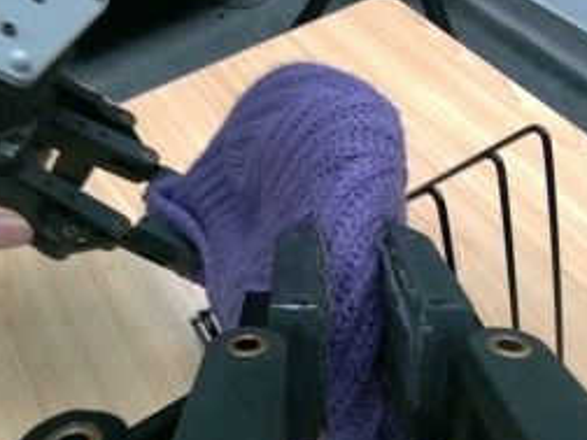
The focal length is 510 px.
(1) Estimate the distance from the camera to pixel (96, 278). (in millimeters) Just the number.
Solution: 380
(2) For pixel (548, 331) and pixel (3, 19), whose distance to the camera is larger?
Solution: pixel (548, 331)
(3) Along the viewing direction, how far away is pixel (383, 64)? (in millimeters) Just the number.
Solution: 508
(4) depth of pixel (126, 259)
(in millimeters) Just the number.
Solution: 388
(5) How far is pixel (564, 387) from where the picture was taken? (in millimeters) Just the number.
Solution: 60
(6) Report the depth value at pixel (238, 80). (in millimeters) Just the number.
Solution: 504
